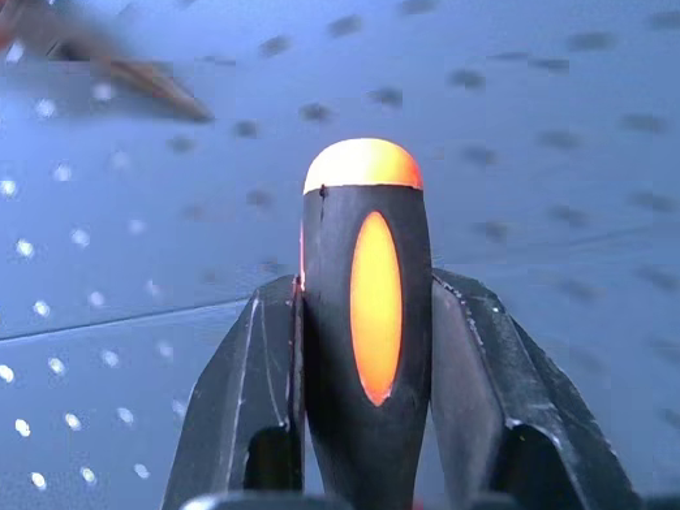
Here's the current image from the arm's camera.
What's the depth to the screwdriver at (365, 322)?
84 millimeters
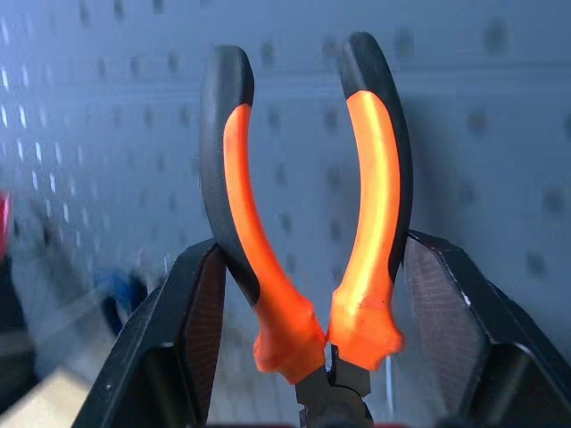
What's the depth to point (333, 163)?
139 millimeters
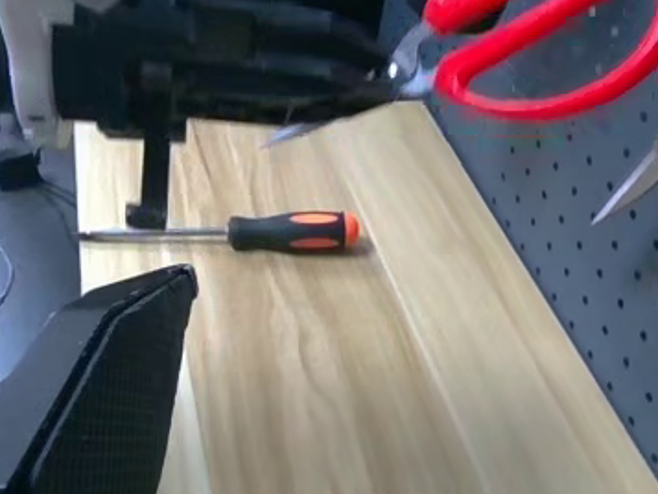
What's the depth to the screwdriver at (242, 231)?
462 millimeters
